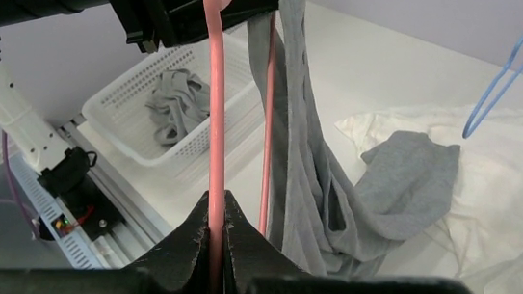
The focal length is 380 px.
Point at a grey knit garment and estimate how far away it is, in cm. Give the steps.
Pixel: (178, 102)
Opposite edges: (156, 123), (200, 79)
Apparent span = √((200 - 156)² + (123 - 79)²) = 62 px
Actual span ≈ 13.4 cm
Distance = focal length · actual span / apparent span = 380 · 13.4 / 62 = 82.1 cm
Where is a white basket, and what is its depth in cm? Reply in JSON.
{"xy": [116, 112], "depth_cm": 82.1}
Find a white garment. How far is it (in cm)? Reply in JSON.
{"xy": [488, 227], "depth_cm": 55.0}
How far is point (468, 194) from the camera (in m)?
0.592
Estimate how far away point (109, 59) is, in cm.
96.4
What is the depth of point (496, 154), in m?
0.621
